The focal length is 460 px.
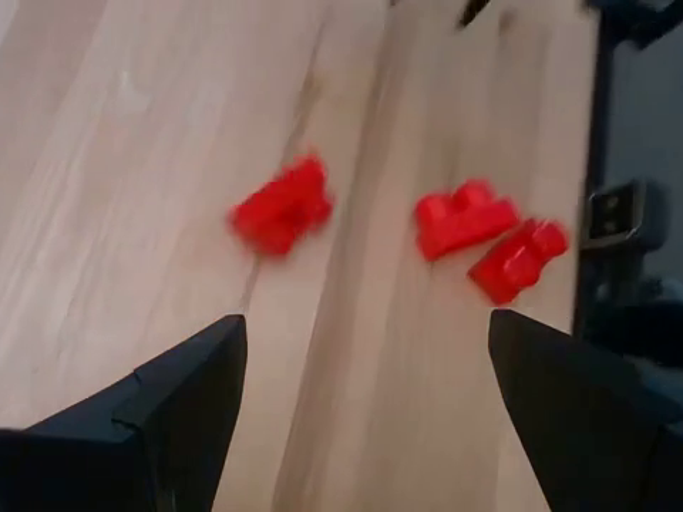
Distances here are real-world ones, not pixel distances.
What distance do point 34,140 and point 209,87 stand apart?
0.112 meters

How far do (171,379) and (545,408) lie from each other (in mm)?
66

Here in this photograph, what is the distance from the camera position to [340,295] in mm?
298

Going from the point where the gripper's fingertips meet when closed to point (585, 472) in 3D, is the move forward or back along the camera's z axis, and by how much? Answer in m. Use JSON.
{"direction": "back", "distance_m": 0.035}

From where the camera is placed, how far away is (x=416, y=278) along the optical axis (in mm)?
315

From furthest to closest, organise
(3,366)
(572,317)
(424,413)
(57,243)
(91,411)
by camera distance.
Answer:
(572,317)
(424,413)
(57,243)
(3,366)
(91,411)

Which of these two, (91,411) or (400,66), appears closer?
(91,411)

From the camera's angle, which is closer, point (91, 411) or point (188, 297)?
point (91, 411)

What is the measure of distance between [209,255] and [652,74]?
418 mm

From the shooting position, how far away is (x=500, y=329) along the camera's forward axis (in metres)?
0.104

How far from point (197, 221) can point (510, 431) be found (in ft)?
0.807

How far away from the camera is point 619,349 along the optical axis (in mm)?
346

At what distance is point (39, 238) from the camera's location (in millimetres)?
256

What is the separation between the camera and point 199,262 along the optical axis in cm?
27.8

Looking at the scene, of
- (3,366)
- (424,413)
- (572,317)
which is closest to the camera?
(3,366)

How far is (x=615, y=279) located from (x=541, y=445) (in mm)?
287

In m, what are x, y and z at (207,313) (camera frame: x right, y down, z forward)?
(-0.081, 0.035, 0.273)

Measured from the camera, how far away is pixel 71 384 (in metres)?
0.244

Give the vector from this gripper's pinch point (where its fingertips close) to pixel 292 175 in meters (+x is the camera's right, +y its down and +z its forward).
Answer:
(-0.035, -0.069, 0.173)

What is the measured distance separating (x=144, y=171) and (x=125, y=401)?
24.7 centimetres

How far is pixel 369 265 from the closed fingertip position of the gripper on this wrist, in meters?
0.199

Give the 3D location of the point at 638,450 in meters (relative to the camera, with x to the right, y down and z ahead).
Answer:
(0.040, 0.027, 0.064)

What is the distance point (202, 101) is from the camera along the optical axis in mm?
302

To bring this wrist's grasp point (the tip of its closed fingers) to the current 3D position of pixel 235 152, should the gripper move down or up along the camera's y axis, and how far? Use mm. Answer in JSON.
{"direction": "up", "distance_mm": 88}

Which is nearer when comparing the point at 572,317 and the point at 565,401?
the point at 565,401

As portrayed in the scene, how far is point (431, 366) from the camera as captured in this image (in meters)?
0.304

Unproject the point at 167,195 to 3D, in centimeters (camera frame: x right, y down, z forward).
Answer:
(-10.8, -3.8, 28.1)
